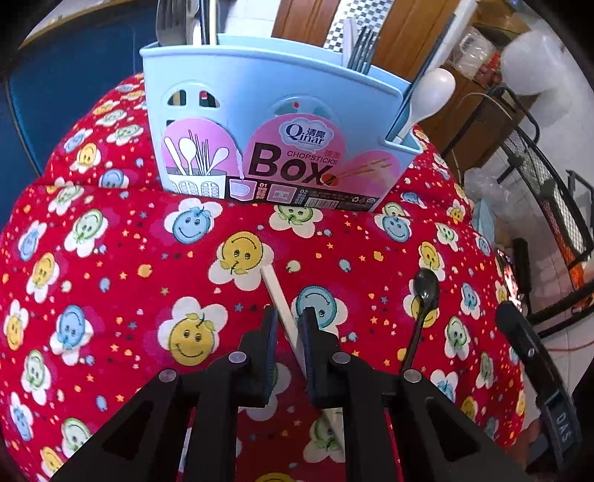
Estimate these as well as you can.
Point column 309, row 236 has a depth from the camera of 6.3 inches.
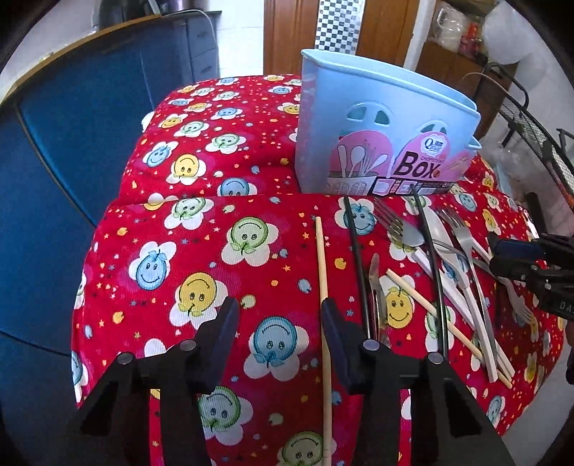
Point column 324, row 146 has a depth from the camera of 5.6 inches.
